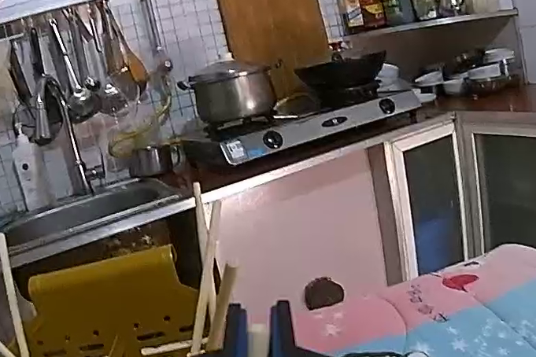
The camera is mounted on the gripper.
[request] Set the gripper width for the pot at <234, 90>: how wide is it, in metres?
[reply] approximately 0.225m
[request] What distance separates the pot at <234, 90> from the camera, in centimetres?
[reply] approximately 135.5cm
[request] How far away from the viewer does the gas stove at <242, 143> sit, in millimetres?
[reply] approximately 1267mm
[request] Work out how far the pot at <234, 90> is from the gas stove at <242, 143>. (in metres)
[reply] approximately 0.186m
